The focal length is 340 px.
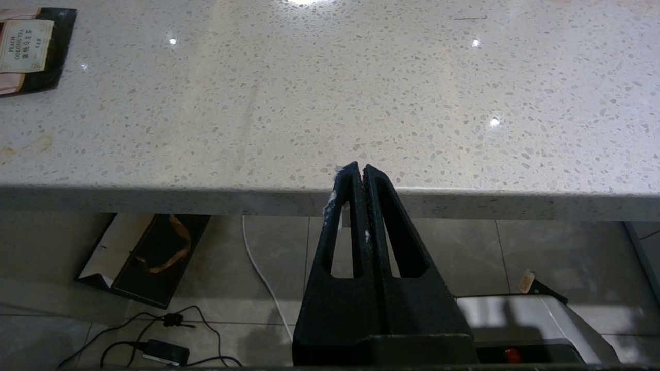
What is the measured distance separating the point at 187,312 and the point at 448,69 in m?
1.016

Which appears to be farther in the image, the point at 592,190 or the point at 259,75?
the point at 259,75

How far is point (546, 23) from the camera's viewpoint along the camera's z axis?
250 millimetres

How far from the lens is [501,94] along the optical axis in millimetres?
218

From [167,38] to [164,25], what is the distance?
0.017 meters

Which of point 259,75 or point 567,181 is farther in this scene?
point 259,75

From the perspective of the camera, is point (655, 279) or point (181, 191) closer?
point (181, 191)

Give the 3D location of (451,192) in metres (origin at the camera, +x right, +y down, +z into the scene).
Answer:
(0.069, 0.003, 0.188)

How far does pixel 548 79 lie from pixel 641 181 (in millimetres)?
84

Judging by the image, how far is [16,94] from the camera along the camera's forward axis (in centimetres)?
22.8

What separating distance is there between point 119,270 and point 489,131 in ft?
2.841

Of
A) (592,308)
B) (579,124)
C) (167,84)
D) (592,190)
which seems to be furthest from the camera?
(592,308)

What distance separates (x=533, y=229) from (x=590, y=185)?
1.016 meters

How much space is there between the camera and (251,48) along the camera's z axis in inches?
9.59

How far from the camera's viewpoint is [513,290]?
3.187 feet

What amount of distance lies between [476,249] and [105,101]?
1043 mm

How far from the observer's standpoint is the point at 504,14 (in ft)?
0.841

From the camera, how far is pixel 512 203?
0.196m

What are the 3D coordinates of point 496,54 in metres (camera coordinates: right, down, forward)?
(0.120, -0.096, 0.236)

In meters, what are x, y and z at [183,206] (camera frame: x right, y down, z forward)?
(-0.094, 0.012, 0.214)

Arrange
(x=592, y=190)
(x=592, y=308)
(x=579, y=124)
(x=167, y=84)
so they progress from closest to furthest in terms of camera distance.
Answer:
(x=592, y=190), (x=579, y=124), (x=167, y=84), (x=592, y=308)

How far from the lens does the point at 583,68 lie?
228mm

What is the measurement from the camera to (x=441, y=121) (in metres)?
0.209
